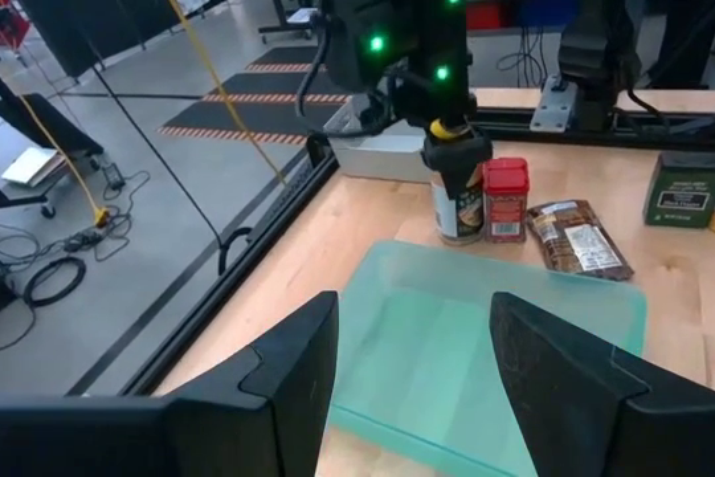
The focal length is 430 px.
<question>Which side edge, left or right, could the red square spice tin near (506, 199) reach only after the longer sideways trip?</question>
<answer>left</answer>
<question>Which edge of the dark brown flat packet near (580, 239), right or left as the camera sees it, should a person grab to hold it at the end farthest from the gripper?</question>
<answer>right</answer>
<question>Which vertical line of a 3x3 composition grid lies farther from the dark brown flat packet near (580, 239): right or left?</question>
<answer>left</answer>
